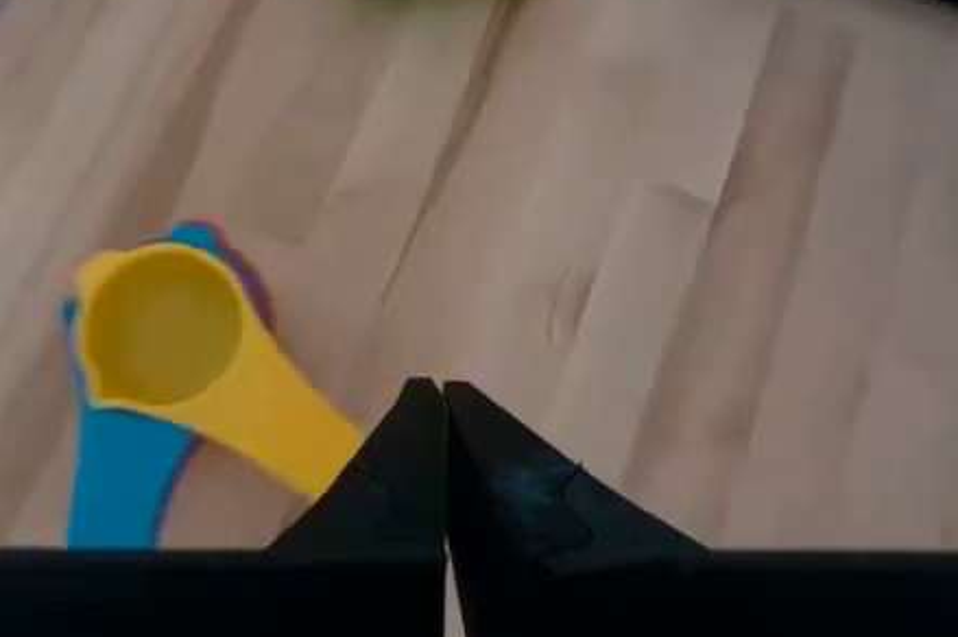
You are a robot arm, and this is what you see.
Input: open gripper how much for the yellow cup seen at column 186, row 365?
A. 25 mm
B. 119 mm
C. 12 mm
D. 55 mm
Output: D. 55 mm
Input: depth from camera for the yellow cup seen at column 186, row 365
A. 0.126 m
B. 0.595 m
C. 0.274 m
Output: C. 0.274 m
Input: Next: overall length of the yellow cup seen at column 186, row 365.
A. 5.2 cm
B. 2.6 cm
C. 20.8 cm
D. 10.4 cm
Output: D. 10.4 cm
